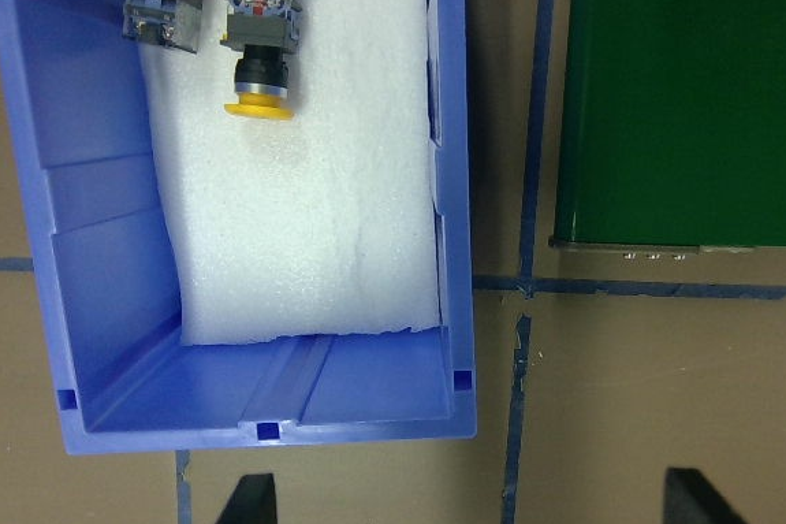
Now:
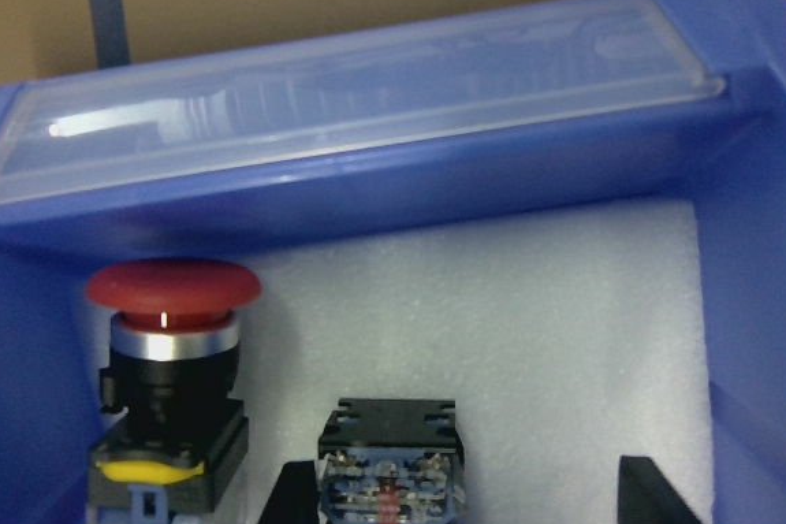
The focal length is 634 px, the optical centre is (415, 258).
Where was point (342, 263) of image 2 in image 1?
out of view
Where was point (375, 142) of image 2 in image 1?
out of view
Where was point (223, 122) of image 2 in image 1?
out of view
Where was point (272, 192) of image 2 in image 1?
out of view
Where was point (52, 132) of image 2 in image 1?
out of view
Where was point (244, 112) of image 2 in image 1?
out of view
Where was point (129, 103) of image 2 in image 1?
out of view
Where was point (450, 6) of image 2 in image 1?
out of view
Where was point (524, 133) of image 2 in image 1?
out of view
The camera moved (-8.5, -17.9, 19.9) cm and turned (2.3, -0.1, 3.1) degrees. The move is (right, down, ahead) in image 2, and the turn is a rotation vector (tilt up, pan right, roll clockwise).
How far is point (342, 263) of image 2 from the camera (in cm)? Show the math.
Match in image 1: out of view, so can't triangulate
Depth by eye ≈ 17.6 cm
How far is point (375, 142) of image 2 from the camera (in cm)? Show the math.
Match in image 1: out of view, so can't triangulate
Depth by eye ≈ 13.2 cm
